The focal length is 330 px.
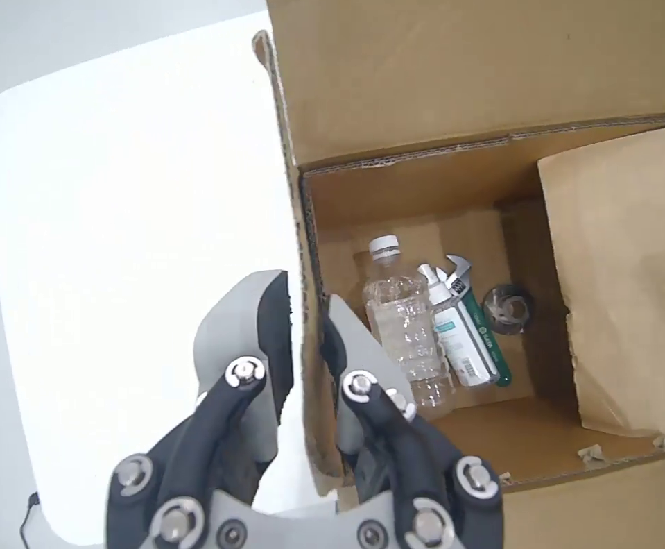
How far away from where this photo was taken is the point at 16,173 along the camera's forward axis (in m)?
0.33

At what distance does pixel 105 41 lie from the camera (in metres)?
0.33

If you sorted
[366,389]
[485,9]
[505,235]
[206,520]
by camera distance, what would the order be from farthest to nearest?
[505,235], [485,9], [366,389], [206,520]

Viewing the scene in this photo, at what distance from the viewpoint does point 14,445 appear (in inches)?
12.90

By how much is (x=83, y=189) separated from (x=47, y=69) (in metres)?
0.14

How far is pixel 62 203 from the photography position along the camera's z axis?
32.9 centimetres

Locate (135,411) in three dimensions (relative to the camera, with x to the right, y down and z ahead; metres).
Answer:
(-0.210, 0.145, 0.322)

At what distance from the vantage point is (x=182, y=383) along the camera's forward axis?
324 mm

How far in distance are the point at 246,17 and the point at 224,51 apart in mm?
40

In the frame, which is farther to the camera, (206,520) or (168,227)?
(168,227)

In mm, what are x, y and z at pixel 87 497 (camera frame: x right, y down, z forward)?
(-275, 249, 316)

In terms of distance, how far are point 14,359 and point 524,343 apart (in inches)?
21.18

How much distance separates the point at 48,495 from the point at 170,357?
9.02 inches

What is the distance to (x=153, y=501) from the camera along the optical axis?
5.9 cm

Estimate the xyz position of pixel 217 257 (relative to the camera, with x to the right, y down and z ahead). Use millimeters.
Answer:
(-116, -17, 329)

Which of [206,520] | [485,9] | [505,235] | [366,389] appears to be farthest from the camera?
[505,235]

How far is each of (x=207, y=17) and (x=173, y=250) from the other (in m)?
0.24

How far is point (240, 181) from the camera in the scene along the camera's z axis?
13.02 inches

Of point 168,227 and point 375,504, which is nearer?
point 375,504

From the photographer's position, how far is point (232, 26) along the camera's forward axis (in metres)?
0.33

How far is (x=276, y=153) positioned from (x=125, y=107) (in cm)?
16.7

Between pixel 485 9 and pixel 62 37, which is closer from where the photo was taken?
pixel 485 9

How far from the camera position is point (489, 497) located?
2.54 inches
